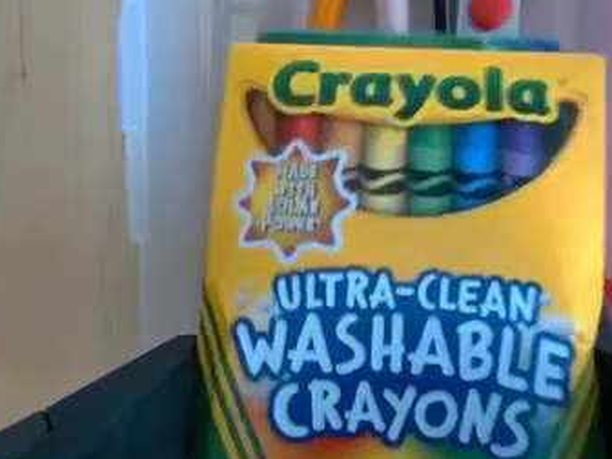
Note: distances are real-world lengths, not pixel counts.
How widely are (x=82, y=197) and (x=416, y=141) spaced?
0.339 ft

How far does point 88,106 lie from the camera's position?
0.529ft

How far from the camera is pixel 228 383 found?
0.296 feet

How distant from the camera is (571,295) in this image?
0.288 feet

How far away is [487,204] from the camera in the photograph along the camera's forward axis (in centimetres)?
9.0

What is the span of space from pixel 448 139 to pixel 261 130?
0.029 meters

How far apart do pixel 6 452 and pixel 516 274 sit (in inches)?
2.80

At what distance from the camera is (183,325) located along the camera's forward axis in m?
0.161

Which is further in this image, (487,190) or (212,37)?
(212,37)

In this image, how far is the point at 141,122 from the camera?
161 millimetres

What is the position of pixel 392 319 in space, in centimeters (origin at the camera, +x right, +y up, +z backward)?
(1.3, -1.4, -8.8)

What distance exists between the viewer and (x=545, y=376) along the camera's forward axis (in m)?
0.086

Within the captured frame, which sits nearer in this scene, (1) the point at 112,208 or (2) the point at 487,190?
(2) the point at 487,190

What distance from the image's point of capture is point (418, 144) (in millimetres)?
92

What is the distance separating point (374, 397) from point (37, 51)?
131mm

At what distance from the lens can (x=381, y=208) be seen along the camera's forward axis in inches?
3.60

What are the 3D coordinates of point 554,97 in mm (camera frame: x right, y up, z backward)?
(39, 21, -92)

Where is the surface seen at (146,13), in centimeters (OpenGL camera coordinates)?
(-4.2, 5.7, -16.1)

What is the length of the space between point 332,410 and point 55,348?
4.08 inches

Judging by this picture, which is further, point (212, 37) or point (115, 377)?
point (212, 37)

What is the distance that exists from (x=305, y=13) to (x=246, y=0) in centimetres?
1.6
